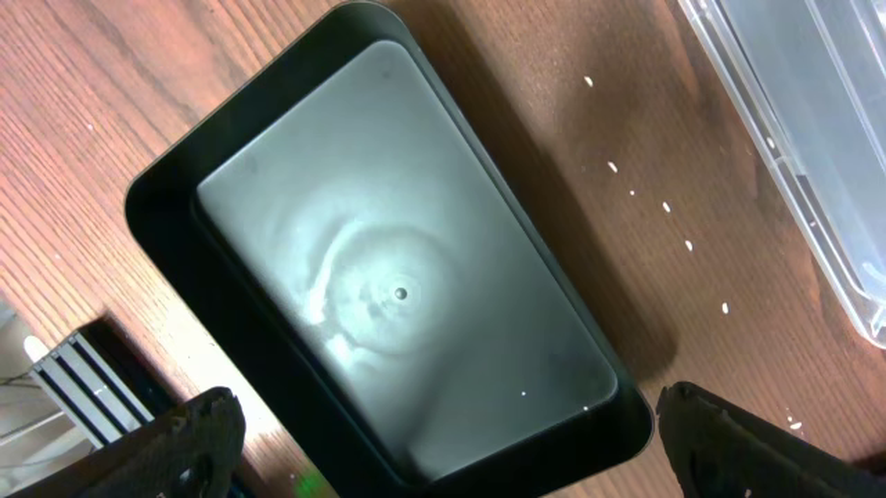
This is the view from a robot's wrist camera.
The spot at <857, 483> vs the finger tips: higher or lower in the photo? Lower.
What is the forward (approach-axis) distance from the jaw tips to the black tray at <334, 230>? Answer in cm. 17.7 cm.
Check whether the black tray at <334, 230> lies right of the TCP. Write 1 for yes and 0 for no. 0
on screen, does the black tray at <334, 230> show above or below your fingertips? Above.
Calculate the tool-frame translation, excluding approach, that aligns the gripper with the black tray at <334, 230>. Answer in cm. Left: 6.7 cm and down: 3.6 cm.
